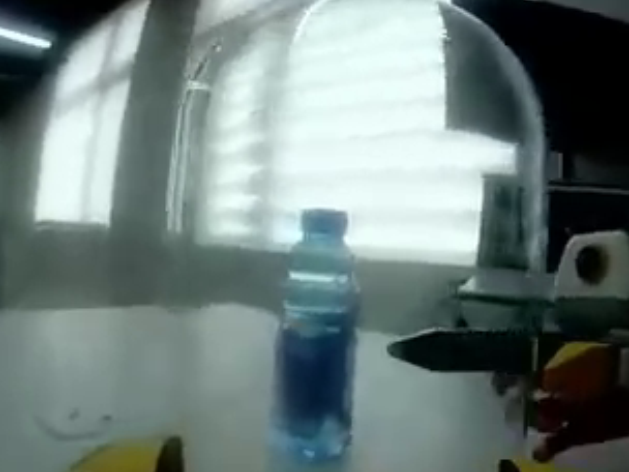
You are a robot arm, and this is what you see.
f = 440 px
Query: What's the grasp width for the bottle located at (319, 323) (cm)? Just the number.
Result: 5.9
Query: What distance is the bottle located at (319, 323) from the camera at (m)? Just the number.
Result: 0.336
